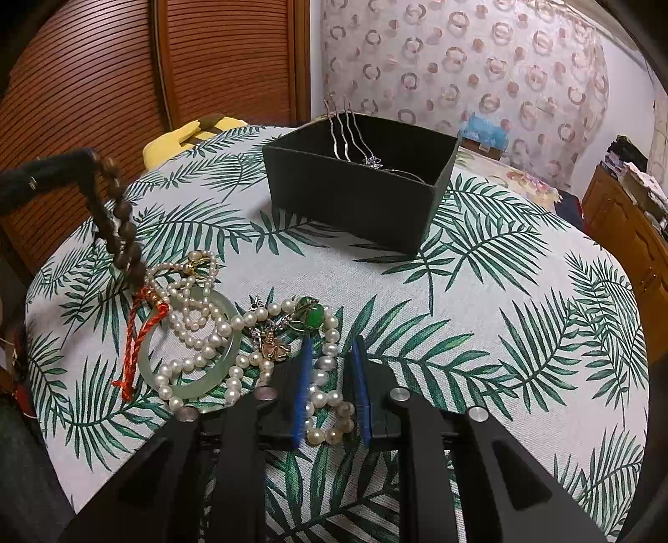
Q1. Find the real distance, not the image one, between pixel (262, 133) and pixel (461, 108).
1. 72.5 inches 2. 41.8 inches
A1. 1

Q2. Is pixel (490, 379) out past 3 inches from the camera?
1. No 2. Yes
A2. 2

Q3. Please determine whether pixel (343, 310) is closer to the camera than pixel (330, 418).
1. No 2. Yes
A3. 1

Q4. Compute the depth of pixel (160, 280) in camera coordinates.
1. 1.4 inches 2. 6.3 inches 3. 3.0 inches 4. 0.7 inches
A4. 2

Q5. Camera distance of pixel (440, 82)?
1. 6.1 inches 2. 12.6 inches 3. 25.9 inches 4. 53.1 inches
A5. 4

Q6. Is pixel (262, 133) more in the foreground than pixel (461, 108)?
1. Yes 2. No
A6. 1

